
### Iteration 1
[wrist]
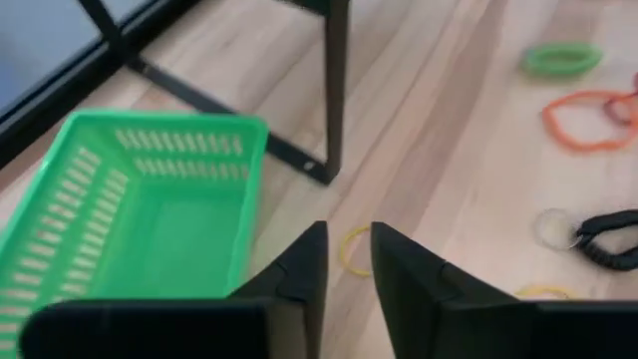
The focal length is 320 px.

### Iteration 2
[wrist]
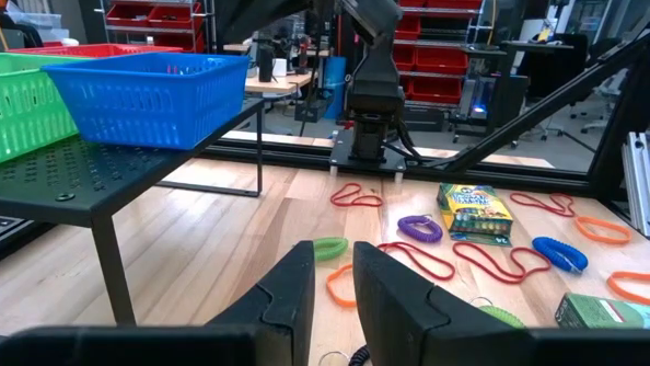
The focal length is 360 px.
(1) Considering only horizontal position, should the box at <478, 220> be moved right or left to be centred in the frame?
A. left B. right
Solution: A.
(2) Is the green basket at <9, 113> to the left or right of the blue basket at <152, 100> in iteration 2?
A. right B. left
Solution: B.
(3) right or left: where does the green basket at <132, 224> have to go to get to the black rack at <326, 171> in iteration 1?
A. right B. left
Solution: A.
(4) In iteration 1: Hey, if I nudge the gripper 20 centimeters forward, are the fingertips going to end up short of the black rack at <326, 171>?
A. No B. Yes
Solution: A.
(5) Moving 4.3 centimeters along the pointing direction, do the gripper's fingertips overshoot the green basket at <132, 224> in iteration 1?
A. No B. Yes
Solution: A.
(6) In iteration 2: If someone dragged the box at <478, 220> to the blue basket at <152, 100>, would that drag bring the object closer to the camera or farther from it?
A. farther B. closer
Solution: B.
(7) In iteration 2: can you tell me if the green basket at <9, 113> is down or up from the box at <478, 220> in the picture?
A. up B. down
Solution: A.
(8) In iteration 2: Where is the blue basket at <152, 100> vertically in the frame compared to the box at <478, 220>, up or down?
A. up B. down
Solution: A.
